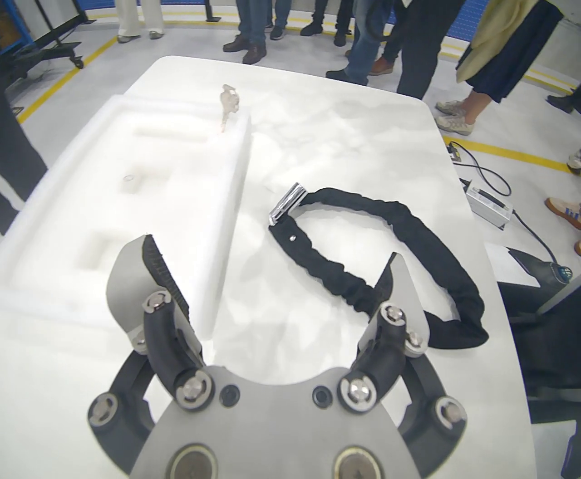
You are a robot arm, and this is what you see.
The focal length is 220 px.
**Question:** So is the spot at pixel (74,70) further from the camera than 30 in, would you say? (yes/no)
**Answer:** Yes.

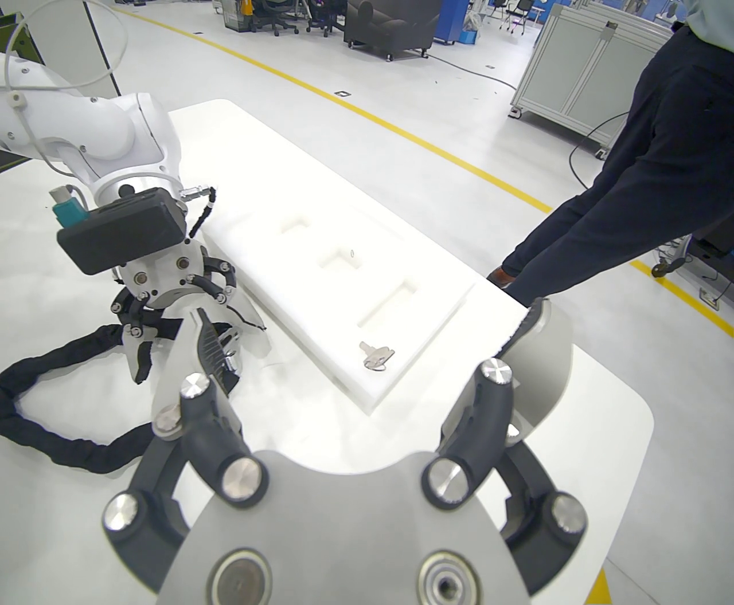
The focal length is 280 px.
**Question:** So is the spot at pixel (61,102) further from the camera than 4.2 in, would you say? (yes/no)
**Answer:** Yes.

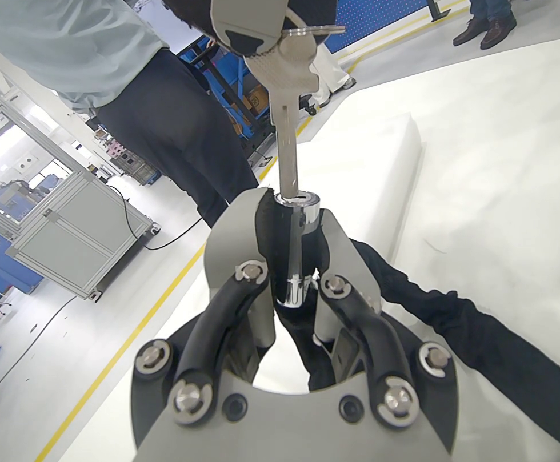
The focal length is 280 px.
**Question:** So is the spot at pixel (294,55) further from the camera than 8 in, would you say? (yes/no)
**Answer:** No.

